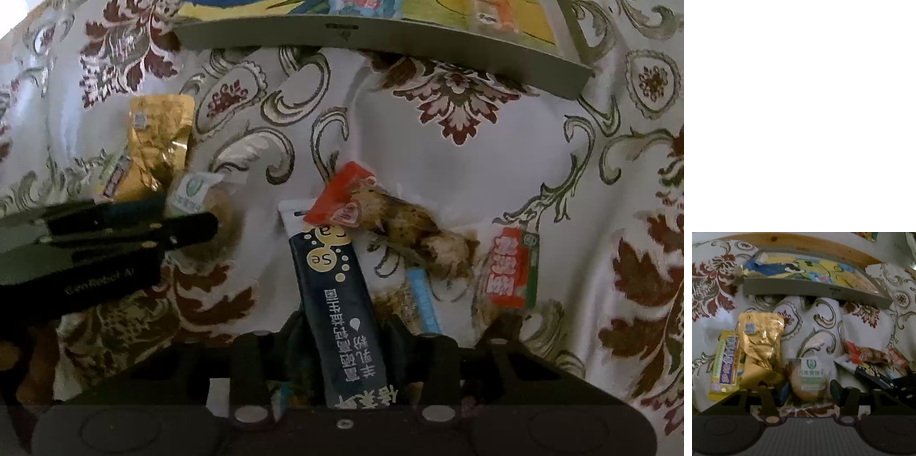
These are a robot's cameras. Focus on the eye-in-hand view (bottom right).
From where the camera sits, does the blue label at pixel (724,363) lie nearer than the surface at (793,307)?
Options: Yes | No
Yes
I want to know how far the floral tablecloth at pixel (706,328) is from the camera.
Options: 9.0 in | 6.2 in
6.2 in
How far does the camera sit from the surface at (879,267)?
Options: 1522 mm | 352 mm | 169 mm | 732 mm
352 mm
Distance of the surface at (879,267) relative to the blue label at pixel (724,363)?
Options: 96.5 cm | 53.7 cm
53.7 cm
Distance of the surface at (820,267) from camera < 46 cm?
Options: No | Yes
Yes
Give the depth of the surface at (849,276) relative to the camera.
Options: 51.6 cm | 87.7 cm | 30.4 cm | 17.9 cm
30.4 cm
